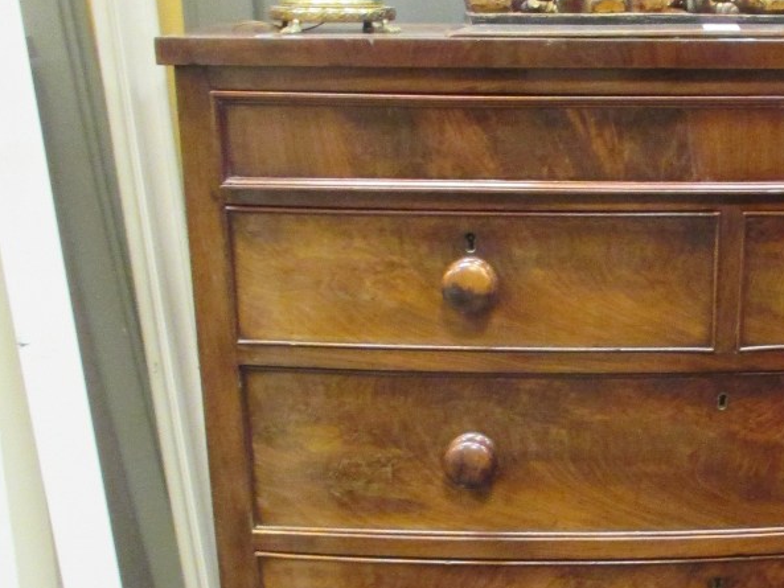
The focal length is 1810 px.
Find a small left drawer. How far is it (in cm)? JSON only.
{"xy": [477, 279], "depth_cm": 193.6}
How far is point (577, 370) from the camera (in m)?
2.00
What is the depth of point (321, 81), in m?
1.90
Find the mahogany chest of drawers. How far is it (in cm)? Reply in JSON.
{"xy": [681, 481], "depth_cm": 205.3}
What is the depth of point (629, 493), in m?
2.05
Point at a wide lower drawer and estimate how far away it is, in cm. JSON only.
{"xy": [690, 444], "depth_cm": 204.0}
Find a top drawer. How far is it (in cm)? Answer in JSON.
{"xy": [697, 134], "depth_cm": 193.1}
